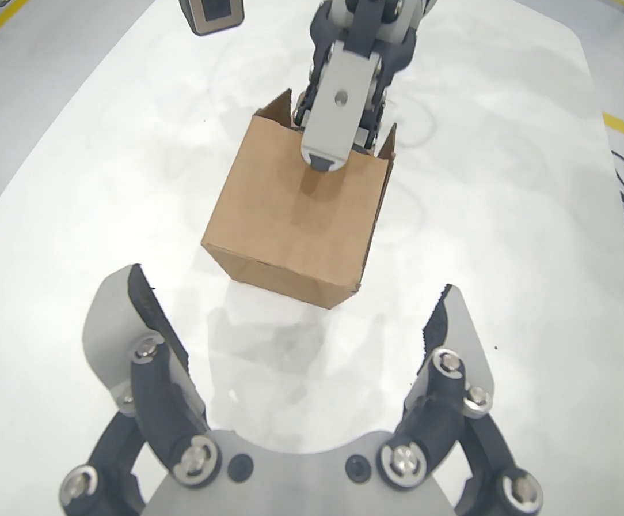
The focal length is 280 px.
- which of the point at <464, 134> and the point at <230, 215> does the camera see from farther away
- Comparing the point at <464, 134> with the point at <230, 215>, the object at greater depth is the point at <464, 134>.
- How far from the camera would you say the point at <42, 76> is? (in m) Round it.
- From the lens, the point at <42, 76> is about 1.04 m away.
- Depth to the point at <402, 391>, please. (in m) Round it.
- The point at <402, 391> sits 0.19 m from the camera.
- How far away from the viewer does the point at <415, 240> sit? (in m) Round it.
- The depth of the point at <415, 240> is 0.24 m.
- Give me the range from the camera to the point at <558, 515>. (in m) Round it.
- The point at <558, 515> is at a depth of 0.17 m.
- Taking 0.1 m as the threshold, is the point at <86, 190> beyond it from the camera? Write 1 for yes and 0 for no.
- 1
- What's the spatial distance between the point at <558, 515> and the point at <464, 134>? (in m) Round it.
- Taking depth into account, the point at <558, 515> and the point at <464, 134> are 0.34 m apart.
